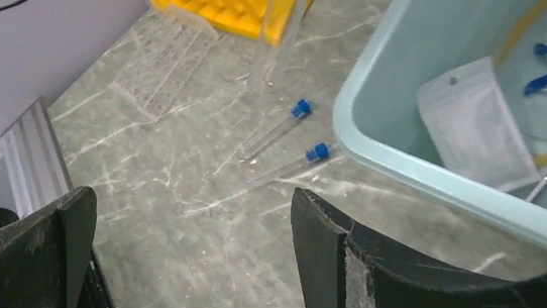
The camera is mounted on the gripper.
Question: Which side of the frame, right or left, holds the white pouch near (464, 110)?
Answer: Right.

Question: If the goal is to get the white pouch farther from the photo's vertical midline, should I tap its right or left side?
Answer: Left.

